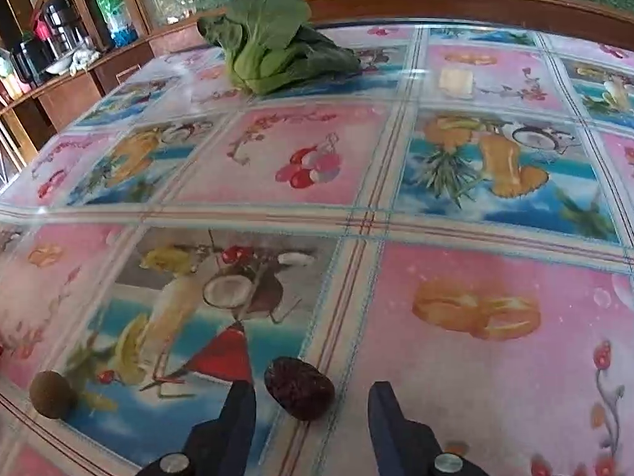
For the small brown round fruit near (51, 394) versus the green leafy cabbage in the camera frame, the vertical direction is down.
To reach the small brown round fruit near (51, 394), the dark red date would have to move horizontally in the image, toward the left.
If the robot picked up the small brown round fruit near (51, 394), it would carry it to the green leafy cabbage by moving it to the right in the frame.
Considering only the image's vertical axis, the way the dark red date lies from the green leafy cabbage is down.
